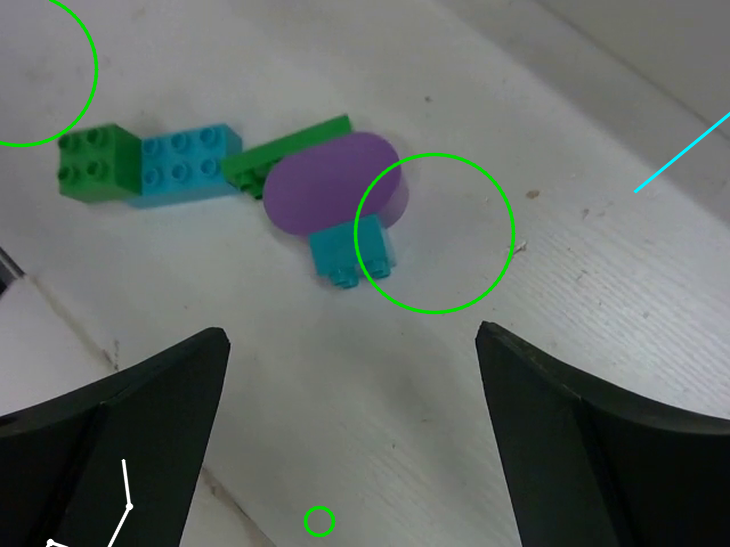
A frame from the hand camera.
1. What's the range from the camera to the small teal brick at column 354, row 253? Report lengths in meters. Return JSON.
{"estimate_m": 0.190}
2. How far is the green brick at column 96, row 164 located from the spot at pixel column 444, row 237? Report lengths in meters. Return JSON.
{"estimate_m": 0.169}
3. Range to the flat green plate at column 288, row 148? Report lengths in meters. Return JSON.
{"estimate_m": 0.201}
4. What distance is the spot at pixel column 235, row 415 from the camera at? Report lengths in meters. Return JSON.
{"estimate_m": 0.225}
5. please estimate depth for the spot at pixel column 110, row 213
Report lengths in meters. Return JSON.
{"estimate_m": 0.253}
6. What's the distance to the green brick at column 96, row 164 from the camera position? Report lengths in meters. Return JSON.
{"estimate_m": 0.213}
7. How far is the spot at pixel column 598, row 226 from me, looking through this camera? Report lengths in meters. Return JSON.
{"estimate_m": 0.202}
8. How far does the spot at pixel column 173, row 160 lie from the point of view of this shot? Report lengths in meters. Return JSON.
{"estimate_m": 0.226}
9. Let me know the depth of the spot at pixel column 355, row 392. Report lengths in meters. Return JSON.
{"estimate_m": 0.215}
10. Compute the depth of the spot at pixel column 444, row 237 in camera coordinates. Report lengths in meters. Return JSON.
{"estimate_m": 0.215}
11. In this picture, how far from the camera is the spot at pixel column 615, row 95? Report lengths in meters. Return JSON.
{"estimate_m": 0.206}
